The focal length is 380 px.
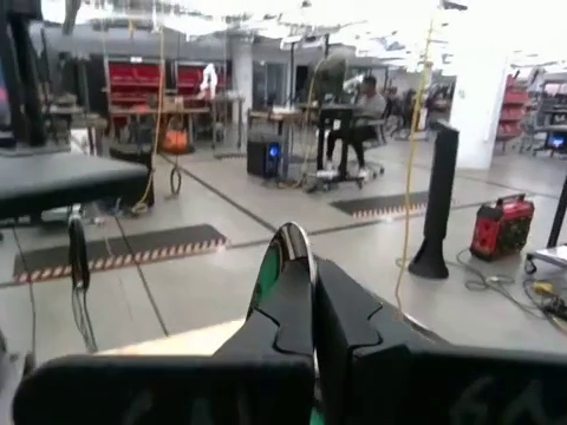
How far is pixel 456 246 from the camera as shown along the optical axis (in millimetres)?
3005

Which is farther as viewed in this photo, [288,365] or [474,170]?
[474,170]

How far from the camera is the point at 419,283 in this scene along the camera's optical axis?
2.445 meters

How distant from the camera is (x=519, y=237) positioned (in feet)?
9.403

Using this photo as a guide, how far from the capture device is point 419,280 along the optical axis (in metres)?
2.478

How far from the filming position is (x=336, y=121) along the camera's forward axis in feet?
14.412

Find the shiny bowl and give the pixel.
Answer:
(291, 250)

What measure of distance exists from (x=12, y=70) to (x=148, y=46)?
4650 millimetres

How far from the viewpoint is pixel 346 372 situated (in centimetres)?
7.0

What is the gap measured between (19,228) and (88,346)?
6.016 ft

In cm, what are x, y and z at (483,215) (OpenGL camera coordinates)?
(139.8, -2.1, -274.8)

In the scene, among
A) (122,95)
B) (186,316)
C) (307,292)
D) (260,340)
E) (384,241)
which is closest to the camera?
(260,340)

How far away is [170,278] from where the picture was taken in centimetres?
235.6

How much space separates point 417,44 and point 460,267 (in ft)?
10.347

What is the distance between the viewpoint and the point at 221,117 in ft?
17.217

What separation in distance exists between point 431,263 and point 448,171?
0.600m

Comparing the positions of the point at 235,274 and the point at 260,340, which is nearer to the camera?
the point at 260,340

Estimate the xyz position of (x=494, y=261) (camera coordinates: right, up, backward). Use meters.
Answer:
(1.493, -0.348, -2.785)
